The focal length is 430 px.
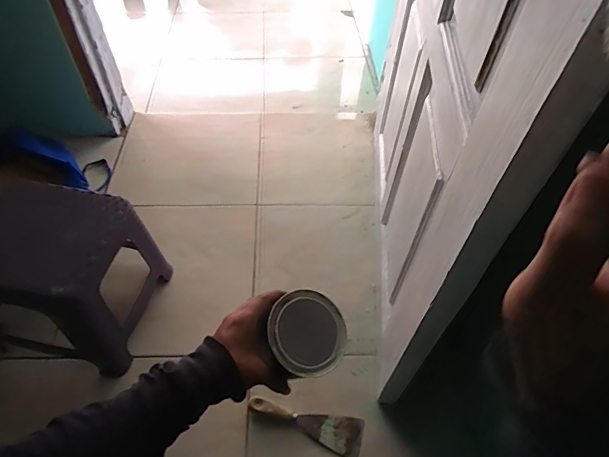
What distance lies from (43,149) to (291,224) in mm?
772

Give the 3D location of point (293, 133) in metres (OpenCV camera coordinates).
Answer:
(-0.033, -0.285, 1.282)

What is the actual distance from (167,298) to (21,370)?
33.6 cm

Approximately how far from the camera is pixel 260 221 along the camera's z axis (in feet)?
3.457

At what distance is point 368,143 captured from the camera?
1.245 metres

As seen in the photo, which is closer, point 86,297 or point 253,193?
point 86,297

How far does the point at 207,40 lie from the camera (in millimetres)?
1929

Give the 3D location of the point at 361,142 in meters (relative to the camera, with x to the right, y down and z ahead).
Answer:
(0.165, -0.251, 1.252)

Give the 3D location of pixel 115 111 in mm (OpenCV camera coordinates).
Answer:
(-565, -349, 1253)

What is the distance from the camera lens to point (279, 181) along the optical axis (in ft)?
3.806

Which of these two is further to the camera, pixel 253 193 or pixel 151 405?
pixel 253 193

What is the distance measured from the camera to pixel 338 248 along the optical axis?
39.26 inches

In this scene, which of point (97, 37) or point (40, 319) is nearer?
point (40, 319)

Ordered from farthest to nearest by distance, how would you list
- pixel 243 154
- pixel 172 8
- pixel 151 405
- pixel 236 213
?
pixel 172 8
pixel 243 154
pixel 236 213
pixel 151 405

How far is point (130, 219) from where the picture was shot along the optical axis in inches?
30.39

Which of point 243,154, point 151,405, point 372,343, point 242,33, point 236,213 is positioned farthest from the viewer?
point 242,33

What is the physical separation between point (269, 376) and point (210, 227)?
621 mm

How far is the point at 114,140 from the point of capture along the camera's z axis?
4.187 feet

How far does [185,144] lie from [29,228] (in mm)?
574

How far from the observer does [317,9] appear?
239.9 cm

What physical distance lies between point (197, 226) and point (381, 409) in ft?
1.933

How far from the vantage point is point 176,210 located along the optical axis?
1.082m

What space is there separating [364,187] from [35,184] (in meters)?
0.759
